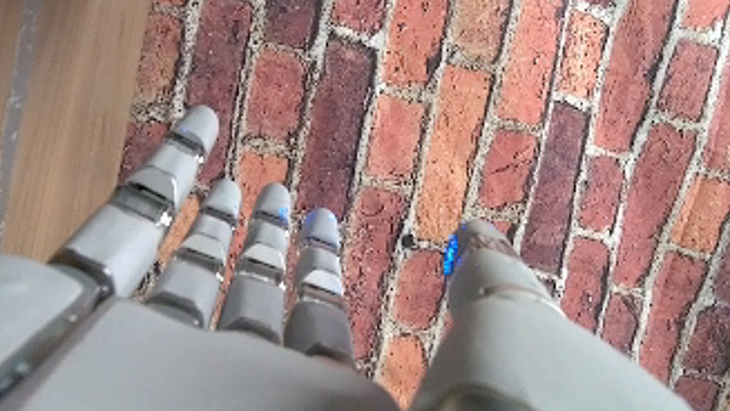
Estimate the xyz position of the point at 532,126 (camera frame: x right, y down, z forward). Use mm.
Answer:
(190, -85, 614)

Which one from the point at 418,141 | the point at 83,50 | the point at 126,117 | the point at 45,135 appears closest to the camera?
the point at 45,135

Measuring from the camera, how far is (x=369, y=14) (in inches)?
21.79

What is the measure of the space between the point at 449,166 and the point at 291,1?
24.6 centimetres

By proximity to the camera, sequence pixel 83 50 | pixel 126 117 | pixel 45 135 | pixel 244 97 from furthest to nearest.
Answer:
pixel 244 97
pixel 126 117
pixel 83 50
pixel 45 135

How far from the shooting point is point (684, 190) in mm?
677

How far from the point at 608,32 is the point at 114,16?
21.58 inches

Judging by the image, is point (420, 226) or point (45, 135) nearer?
point (45, 135)

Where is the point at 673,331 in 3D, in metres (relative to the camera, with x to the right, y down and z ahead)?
(0.393, 0.153, 0.706)

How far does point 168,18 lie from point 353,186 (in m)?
0.258

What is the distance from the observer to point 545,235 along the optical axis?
25.00 inches

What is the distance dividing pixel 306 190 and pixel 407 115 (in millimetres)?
139

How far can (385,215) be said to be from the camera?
0.583 meters

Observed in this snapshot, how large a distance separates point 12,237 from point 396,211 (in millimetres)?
402

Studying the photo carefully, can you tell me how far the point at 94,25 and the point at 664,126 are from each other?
640mm

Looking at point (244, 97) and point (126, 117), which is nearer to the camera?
point (126, 117)

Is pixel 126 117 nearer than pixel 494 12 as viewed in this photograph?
Yes

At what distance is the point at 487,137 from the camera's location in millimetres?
601

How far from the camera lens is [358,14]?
550mm

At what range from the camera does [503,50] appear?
1.943ft

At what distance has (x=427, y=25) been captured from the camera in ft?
1.870

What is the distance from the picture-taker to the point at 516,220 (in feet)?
2.039

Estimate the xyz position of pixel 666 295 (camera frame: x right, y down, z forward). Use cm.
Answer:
(37.9, 10.9, 69.6)
